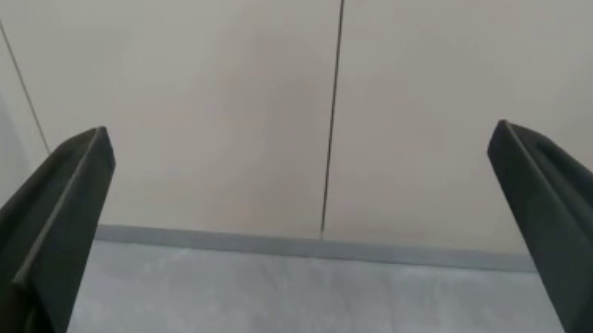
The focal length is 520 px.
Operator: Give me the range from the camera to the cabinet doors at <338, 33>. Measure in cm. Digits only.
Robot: 56.0
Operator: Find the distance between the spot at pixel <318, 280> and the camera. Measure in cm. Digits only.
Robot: 86.2
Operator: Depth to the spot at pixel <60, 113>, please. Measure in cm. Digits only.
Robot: 64.8
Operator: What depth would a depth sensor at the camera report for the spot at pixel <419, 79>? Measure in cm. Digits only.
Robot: 59.4
